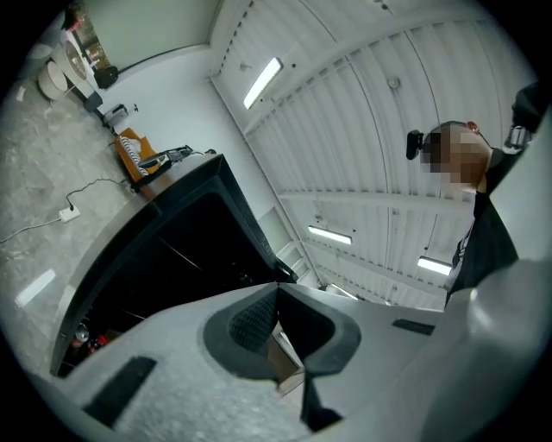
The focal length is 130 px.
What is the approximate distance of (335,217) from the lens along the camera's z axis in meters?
2.680

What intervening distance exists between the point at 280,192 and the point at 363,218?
2222mm

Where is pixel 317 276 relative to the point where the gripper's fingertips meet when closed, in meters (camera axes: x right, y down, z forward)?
(1.750, 2.283, 4.921)

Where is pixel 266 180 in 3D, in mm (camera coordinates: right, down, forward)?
(-236, -1103, 3539)

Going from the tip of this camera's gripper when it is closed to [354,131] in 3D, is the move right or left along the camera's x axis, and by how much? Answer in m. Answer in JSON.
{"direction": "right", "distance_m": 0.997}

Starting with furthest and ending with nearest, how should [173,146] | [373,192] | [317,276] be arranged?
[317,276] → [173,146] → [373,192]

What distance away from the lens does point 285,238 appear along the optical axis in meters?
4.350

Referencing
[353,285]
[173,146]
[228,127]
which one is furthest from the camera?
[353,285]

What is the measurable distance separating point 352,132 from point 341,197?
40.35 inches

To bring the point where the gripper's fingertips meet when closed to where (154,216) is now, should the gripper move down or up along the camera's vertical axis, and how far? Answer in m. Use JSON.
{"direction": "up", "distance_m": 0.058}

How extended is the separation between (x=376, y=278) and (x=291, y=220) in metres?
2.939

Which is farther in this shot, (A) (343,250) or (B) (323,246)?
(B) (323,246)

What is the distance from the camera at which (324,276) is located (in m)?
4.425

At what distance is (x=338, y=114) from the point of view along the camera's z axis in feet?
4.314

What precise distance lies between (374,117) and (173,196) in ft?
6.224

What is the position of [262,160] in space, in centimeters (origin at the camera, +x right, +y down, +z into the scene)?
(-33.2, -157.1, 321.0)

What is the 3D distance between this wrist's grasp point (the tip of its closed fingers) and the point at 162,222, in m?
0.158

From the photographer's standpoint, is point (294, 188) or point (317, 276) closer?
point (294, 188)

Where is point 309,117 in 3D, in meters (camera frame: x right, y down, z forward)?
(0.512, -1.559, 1.650)

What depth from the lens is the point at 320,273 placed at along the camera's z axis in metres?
4.534

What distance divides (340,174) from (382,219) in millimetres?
1027

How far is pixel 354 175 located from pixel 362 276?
2.938 meters

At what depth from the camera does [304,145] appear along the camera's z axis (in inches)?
82.53

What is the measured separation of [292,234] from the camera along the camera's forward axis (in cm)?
435.8

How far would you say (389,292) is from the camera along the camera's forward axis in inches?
100.81

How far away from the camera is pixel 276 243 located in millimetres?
4135

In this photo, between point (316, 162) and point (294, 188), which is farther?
point (294, 188)
